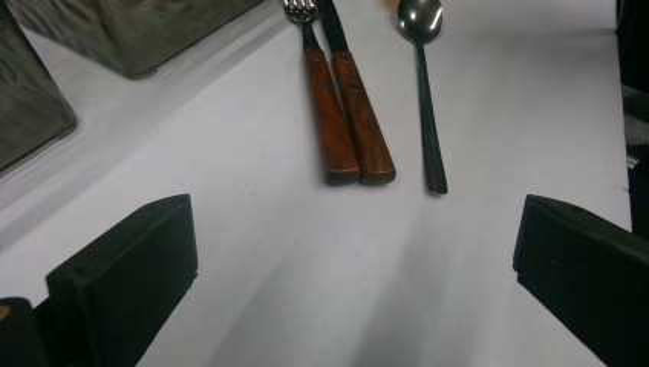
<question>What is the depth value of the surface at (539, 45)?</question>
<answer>Approx. 0.259 m.</answer>
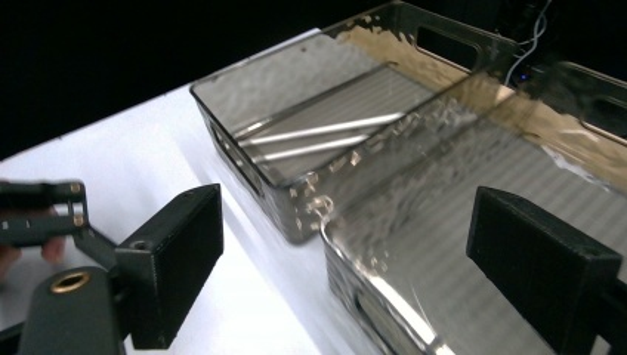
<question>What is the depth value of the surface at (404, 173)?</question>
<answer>Approx. 0.204 m.</answer>
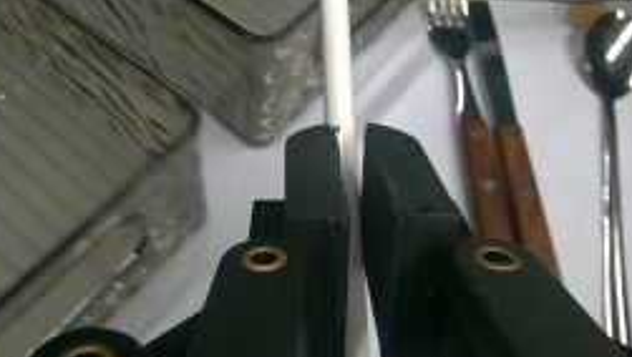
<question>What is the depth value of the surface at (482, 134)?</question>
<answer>Approx. 0.260 m.</answer>
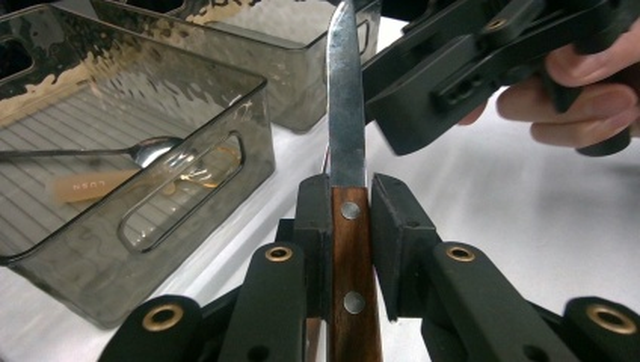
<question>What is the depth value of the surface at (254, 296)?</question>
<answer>Approx. 0.056 m.</answer>
